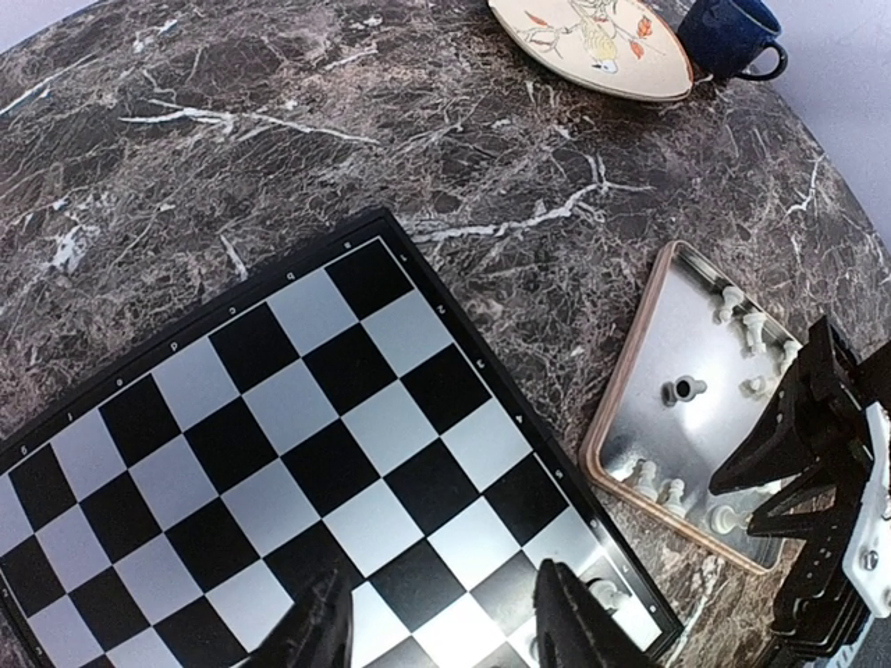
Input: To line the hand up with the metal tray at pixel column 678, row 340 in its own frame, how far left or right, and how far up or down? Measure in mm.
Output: Right 150 mm / down 26 mm
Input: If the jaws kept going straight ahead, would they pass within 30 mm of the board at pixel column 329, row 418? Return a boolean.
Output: False
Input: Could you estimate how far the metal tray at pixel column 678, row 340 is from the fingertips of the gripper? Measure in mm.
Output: 240 mm
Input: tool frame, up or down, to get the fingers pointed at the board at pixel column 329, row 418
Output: Down
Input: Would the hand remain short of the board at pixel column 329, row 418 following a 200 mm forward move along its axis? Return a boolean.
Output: False
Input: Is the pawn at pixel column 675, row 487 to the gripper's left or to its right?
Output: Right
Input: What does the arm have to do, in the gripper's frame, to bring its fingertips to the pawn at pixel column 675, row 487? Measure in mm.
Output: Right 133 mm / down 86 mm / forward 119 mm
